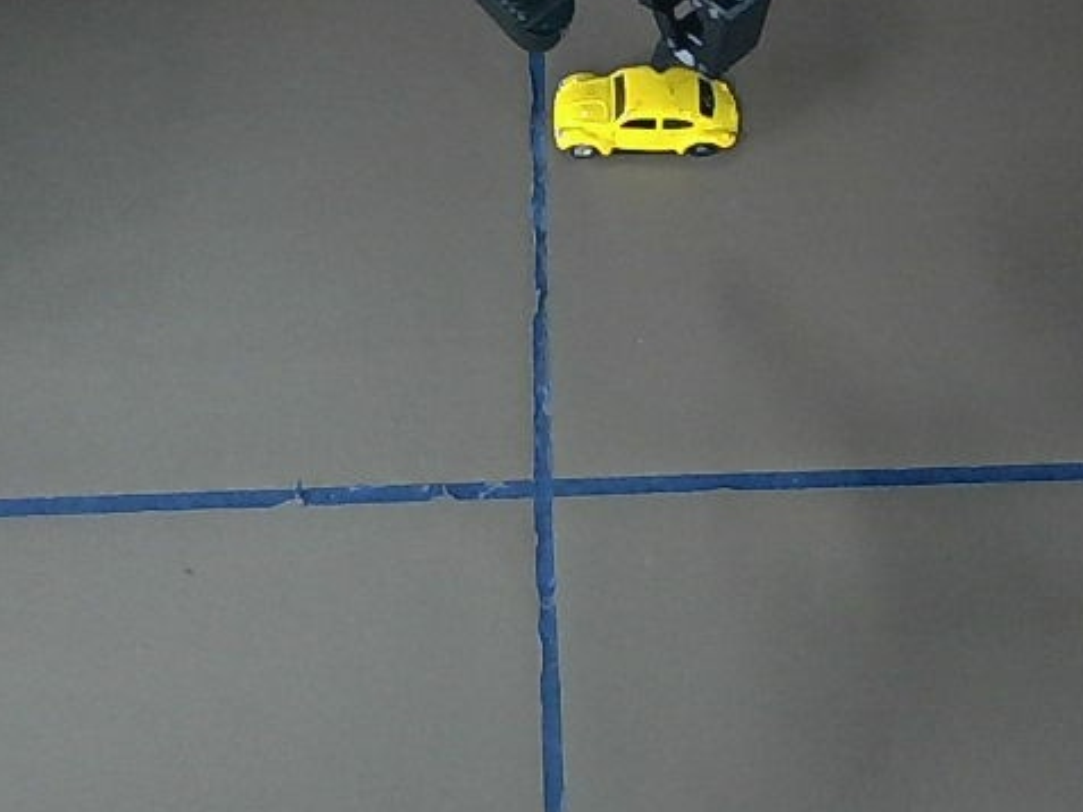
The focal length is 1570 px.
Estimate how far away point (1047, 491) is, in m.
0.848
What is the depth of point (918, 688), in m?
0.800
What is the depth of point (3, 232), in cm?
87.9
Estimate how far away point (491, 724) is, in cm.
78.2
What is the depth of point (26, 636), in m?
0.788
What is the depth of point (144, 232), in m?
0.886
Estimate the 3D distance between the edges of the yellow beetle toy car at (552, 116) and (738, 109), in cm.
10.8
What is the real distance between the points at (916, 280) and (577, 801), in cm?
34.1
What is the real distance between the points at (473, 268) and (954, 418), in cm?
28.0
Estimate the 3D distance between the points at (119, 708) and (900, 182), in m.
0.512
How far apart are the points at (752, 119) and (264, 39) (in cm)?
29.6
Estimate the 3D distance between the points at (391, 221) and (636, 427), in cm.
18.6
